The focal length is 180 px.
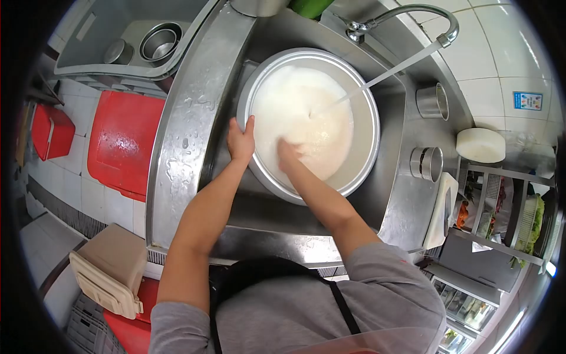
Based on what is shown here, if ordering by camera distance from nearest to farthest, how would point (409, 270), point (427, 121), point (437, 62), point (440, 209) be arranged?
point (409, 270) < point (437, 62) < point (427, 121) < point (440, 209)

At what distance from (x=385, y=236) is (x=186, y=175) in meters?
0.590

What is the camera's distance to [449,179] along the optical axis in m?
0.683

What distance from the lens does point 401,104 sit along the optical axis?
50.5 centimetres

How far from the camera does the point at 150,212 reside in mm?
260

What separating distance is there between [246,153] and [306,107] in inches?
11.03

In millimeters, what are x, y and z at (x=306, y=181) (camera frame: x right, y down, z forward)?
(33, 14, 404)

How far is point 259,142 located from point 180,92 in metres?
0.243

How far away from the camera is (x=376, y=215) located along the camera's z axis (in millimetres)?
530

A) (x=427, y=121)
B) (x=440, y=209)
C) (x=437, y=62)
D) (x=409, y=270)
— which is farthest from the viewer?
(x=440, y=209)

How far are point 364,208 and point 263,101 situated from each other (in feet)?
1.536

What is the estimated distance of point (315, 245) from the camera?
41.2cm

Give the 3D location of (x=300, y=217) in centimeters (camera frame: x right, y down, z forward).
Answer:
(3.7, 18.0, 76.1)

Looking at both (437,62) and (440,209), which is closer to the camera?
(437,62)

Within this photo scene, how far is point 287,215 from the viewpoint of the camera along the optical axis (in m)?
0.748

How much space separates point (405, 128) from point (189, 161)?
0.601m

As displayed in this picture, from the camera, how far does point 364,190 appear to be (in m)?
0.603

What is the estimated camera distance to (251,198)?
0.699 meters

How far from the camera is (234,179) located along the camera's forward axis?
1.123 feet

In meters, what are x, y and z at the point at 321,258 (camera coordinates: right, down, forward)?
(0.076, 0.214, 0.425)

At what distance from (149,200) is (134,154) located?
0.372m

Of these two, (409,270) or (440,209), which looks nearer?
(409,270)
